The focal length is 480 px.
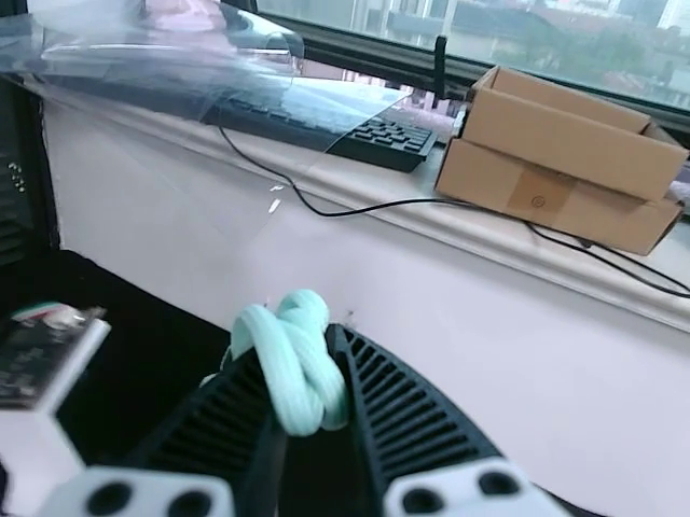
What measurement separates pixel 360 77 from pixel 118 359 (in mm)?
551

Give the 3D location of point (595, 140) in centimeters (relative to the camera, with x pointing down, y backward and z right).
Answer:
(-8.6, -35.4, 17.3)

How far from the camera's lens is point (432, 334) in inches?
19.66

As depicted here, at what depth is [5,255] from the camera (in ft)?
2.39

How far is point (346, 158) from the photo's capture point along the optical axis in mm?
486

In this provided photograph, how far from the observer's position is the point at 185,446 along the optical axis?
87 millimetres

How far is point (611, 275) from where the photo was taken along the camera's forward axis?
37.7 cm

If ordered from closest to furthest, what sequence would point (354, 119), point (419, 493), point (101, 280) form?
point (419, 493), point (354, 119), point (101, 280)

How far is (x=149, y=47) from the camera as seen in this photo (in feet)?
1.73

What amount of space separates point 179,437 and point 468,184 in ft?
1.16

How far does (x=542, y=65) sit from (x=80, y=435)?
0.76 metres

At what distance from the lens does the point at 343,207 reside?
0.47 meters

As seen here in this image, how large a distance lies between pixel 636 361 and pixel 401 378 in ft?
1.28

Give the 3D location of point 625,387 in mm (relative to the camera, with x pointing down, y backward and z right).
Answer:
(114, -432, 238)

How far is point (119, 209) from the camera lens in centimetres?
67.2

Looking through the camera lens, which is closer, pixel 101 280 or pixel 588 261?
pixel 588 261

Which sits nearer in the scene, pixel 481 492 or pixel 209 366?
pixel 481 492

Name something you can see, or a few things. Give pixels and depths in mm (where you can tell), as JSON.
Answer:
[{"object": "white wall", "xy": [430, 301], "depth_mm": 483}, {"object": "knotted cord", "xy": [293, 329]}, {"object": "keyboard", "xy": [392, 141], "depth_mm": 490}]
